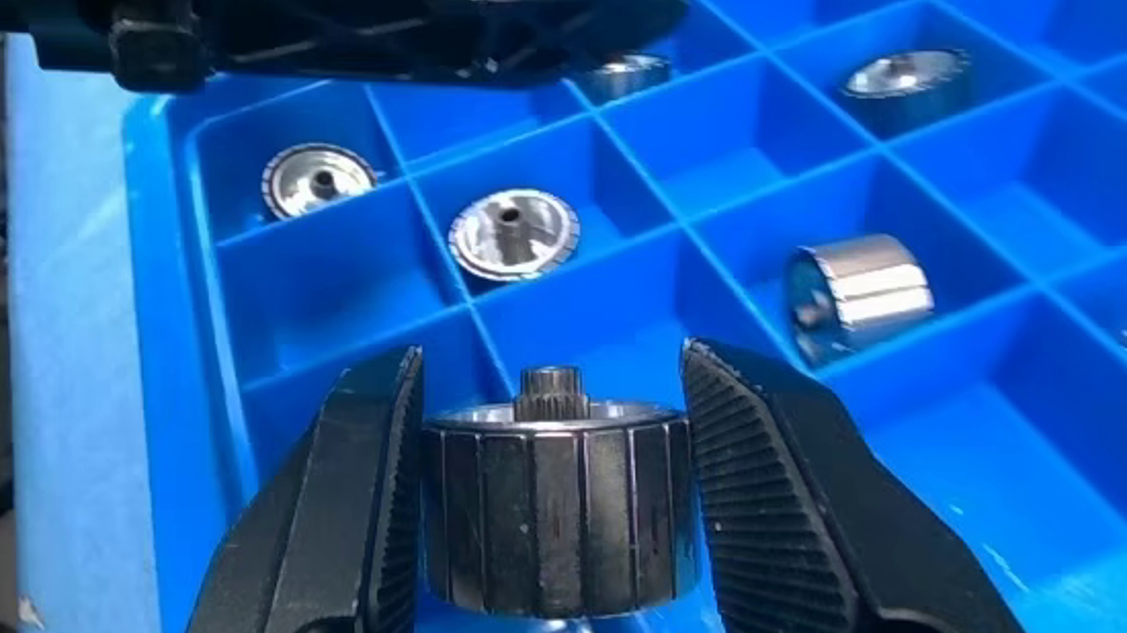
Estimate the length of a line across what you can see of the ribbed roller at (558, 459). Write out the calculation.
Real span ≈ 3.1 cm
Edge pixels: (556, 367), (563, 619)
Apparent span = √((563 - 556)² + (619 - 367)²) = 252 px
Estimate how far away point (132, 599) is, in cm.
18.9
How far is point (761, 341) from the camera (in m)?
0.165
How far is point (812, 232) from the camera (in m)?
0.196
